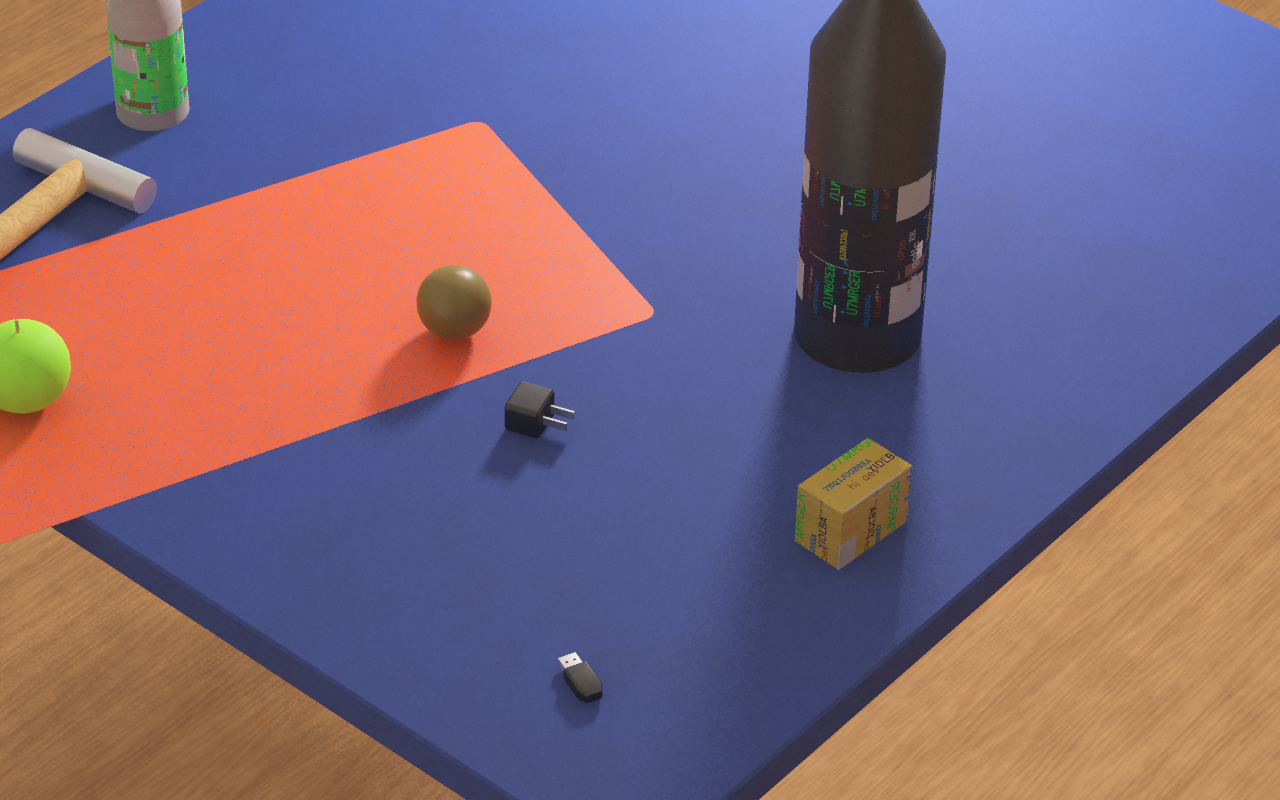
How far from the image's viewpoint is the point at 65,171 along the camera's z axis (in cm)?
251.6

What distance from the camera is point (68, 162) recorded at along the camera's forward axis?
252.6 cm

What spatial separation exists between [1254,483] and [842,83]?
1613 mm

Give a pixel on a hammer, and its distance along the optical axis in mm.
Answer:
(66,185), 2509 mm

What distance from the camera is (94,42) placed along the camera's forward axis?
170.88 inches

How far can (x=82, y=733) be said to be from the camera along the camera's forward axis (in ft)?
11.299

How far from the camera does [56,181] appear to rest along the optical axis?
2506 millimetres

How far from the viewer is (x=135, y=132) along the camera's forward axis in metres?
2.596

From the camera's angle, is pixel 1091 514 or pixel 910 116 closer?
pixel 910 116

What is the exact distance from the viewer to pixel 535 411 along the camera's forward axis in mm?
2328

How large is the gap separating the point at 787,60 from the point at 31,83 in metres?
1.807

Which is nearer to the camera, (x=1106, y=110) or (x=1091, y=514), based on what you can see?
(x=1106, y=110)

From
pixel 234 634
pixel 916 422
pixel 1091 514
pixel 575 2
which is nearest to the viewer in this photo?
pixel 234 634

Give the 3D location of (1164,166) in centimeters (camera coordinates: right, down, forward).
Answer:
(38.3, -17.1, 258.5)

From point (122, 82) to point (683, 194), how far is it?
41.8cm

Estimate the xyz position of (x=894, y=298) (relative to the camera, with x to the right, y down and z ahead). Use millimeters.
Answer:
(170, -68, 2363)

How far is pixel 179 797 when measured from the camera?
3381mm

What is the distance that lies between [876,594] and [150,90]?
2.304 ft
